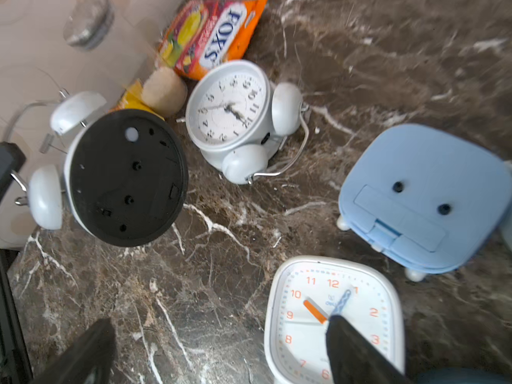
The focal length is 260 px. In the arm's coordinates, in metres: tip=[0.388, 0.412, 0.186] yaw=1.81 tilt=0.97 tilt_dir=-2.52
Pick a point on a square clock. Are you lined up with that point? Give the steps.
Square clock: pixel (302, 327)
Going straight down, the gripper lands at: (301, 317)
Offset right in the image ≈ 0.000 m
Offset up in the image ≈ -0.006 m
Image right, in the arm's axes = (cos(yaw), sin(yaw)) = (cos(1.81), sin(1.81)) = (-0.237, 0.972)
Image up, in the arm's axes = (-sin(yaw), cos(yaw)) = (-0.972, -0.237)
Move = offset right · image right + offset up · image up = 0.000 · (-0.237, 0.972) + (-0.006) · (-0.972, -0.237) = (0.006, 0.001) m
Target = tip + move = (0.388, 0.412) + (0.006, 0.001) = (0.394, 0.413) m
Distance to move = √(0.006² + 0.001²) = 0.006 m
Lined up (within 0.02 m)? 0.006 < 0.02, so yes
